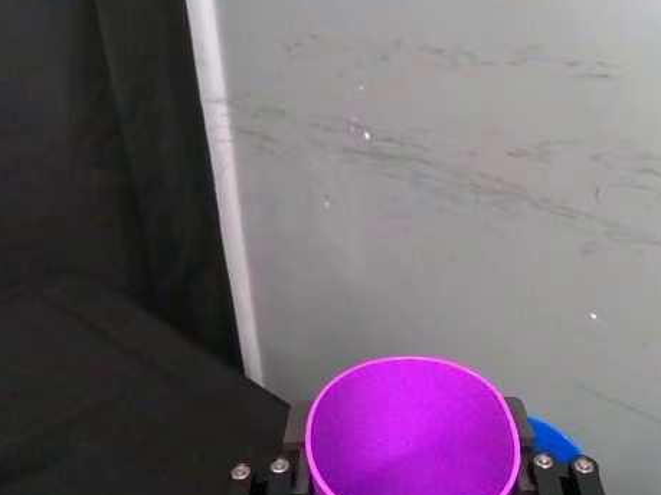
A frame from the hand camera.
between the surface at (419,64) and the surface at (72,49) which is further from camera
The surface at (72,49) lies farther out.
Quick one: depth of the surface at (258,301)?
107.0 cm, roughly.
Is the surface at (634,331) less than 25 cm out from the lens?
No
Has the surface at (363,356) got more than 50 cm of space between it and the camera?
Yes
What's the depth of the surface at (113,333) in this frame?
Depth: 65.9 cm.
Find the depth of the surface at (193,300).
Estimated at 98.9 cm.
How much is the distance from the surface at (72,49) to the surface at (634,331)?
approx 73.4 cm
